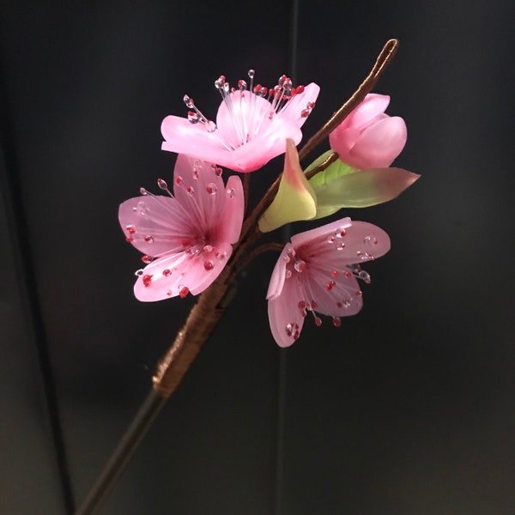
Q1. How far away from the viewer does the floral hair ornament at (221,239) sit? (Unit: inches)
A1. 5.9 in.

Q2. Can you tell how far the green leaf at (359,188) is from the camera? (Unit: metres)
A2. 0.148 m.

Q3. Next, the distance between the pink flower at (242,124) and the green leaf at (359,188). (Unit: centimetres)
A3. 2.7 cm.

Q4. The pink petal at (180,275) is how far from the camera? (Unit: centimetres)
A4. 14.9 cm.

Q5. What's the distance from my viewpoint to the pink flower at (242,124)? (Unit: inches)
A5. 6.1 in.

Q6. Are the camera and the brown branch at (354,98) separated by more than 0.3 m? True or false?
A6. False.

